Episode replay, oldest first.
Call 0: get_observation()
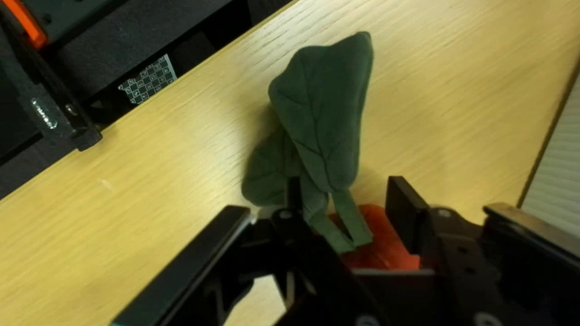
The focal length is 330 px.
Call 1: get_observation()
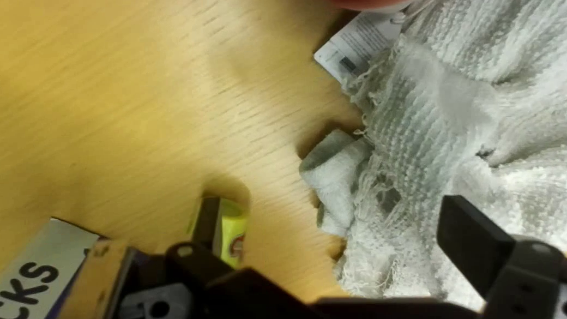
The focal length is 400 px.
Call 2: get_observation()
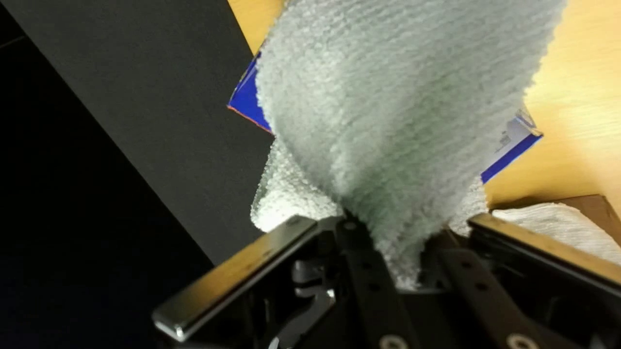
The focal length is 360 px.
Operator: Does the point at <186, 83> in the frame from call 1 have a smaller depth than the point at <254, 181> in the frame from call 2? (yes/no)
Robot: Yes.
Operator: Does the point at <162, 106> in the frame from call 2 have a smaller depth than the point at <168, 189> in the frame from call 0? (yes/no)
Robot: No.
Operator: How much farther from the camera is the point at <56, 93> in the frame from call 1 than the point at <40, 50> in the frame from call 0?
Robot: 51 millimetres.
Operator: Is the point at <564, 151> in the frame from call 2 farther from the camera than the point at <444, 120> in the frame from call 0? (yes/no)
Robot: Yes.
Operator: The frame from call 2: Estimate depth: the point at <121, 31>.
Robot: 1512 millimetres.
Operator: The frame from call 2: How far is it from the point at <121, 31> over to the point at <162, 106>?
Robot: 357 millimetres.
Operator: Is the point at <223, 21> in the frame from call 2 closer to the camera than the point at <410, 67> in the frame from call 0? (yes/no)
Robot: No.
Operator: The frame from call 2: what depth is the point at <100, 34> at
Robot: 1540 millimetres.
